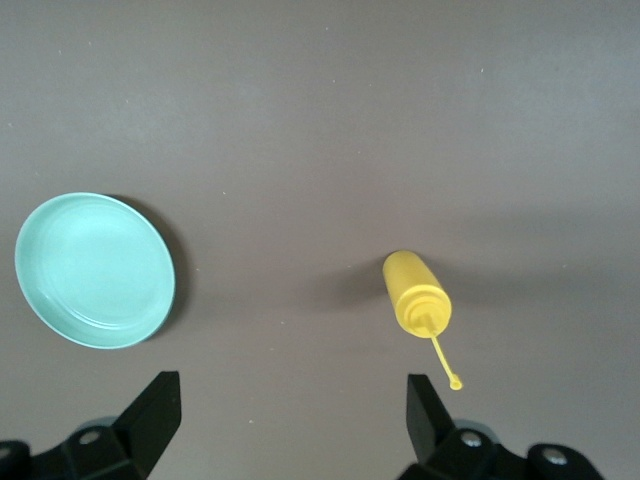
Prompt: Say the depth of point <492, 35>. (in cm) No need to be exact. Digits only.
Response: 40

Prompt: What's the distance from my viewpoint to point <116, 435> (cm)? No need to be exact. Digits only.
Response: 11

Prompt: Camera distance of point <238, 386> (cm)? No need to be exact. Digits only.
Response: 52

Prompt: What is the depth value of point <287, 444> (cm)? No need to be exact. Digits only.
Response: 53

Prompt: Tell me the distance from the viewpoint to point <470, 107>. (in cm) No need to be exact. Digits only.
Response: 42

Prompt: please estimate depth for point <509, 148>
(in cm) No need to be exact. Digits only.
Response: 43

